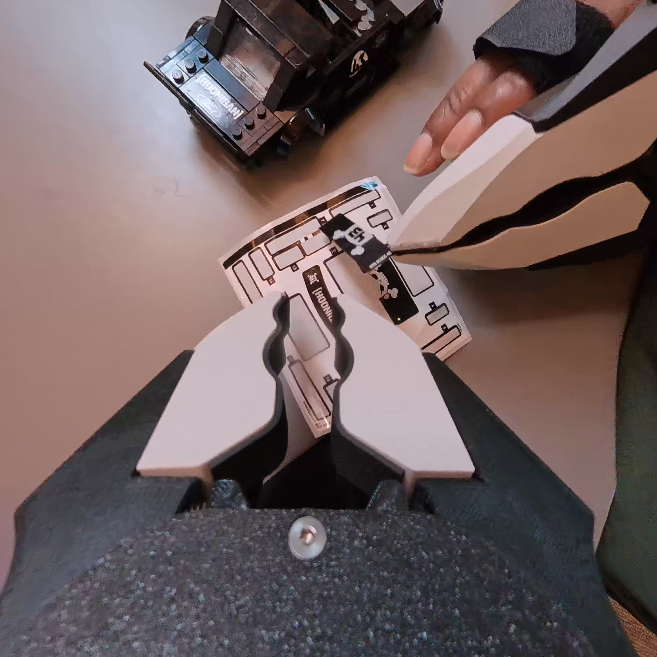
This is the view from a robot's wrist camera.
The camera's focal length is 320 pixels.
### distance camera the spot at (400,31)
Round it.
About 17 centimeters.

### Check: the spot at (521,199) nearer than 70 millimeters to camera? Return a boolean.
False

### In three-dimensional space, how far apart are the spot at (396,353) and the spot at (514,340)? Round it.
~12 centimeters

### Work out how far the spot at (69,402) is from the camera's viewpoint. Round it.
It's roughly 15 centimeters from the lens.

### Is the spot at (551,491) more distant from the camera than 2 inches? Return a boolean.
True

